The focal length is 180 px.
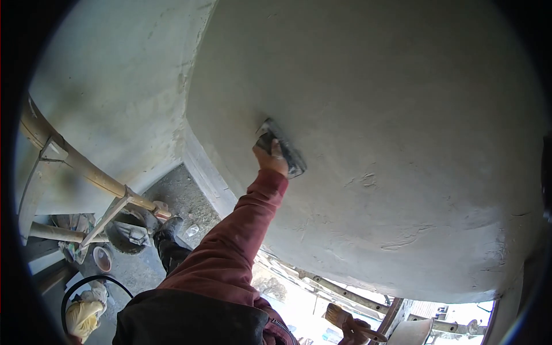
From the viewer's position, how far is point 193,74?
55.2 centimetres

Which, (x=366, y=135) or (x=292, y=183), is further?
(x=292, y=183)

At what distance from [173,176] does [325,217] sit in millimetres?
1950

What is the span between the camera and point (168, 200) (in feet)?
5.613

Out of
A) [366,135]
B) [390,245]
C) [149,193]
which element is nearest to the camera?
[366,135]

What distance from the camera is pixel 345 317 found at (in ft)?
1.044

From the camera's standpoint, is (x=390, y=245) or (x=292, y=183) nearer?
(x=390, y=245)

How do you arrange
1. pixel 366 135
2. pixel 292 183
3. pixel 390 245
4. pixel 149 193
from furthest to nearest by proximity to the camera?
1. pixel 149 193
2. pixel 292 183
3. pixel 390 245
4. pixel 366 135

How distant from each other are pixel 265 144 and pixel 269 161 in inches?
2.05

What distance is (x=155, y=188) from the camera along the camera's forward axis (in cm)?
166.9

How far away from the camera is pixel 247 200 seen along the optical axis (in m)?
0.366

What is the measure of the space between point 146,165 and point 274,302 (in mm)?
1530

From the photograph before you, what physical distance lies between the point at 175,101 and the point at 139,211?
0.701m

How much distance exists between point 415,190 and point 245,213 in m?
0.329

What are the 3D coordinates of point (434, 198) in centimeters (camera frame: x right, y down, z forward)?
(26.9, 4.1, 23.2)

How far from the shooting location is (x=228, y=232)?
0.310 metres

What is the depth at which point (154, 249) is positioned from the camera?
2.506 feet

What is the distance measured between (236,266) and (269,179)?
19.7cm

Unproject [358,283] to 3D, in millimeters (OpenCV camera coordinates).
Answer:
(297, 433, 577)

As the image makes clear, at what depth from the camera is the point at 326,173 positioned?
0.397 m

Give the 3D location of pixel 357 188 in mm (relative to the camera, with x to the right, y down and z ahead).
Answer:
(156, 25, 357)

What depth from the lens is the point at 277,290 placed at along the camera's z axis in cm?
546.7
